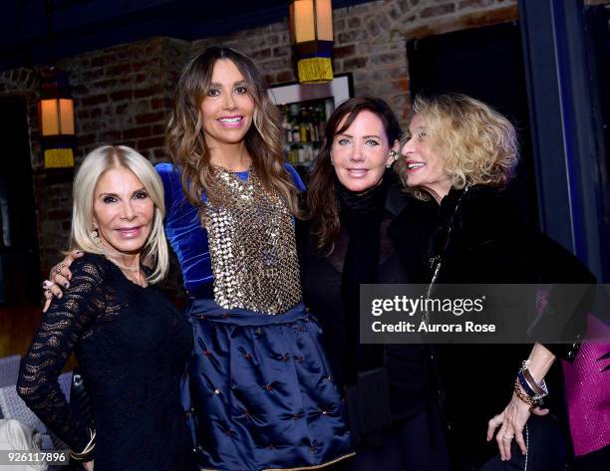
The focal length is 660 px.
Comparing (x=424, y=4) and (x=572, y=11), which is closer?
(x=572, y=11)

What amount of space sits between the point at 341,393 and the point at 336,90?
2.95 meters

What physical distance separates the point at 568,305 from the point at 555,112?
3.83 feet

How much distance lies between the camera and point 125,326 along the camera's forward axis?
1.47 meters

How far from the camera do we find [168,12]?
4.44 m

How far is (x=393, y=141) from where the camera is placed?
1.86 metres

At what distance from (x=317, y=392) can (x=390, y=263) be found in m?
0.39

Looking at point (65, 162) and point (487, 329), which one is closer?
point (487, 329)

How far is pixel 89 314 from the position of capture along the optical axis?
4.65 ft

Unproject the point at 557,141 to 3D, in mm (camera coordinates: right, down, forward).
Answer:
(896, -332, 2346)

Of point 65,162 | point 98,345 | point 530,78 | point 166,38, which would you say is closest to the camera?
point 98,345

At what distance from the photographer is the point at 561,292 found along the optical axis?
1.38m

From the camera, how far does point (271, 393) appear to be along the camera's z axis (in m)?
1.59

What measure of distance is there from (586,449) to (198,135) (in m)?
1.25

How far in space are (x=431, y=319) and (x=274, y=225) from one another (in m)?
0.48

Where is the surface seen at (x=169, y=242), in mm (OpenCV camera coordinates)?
(-368, 19, 1806)

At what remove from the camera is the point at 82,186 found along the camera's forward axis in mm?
1593

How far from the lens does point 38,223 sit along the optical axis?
17.0ft

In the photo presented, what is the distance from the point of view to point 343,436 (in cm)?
163

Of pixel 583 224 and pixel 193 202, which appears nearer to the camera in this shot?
pixel 193 202

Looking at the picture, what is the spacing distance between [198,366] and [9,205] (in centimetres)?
454

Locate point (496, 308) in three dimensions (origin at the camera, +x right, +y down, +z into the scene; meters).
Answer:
(0.43, 0.16, 1.50)

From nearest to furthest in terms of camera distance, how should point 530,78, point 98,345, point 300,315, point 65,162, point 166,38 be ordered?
point 98,345
point 300,315
point 530,78
point 65,162
point 166,38
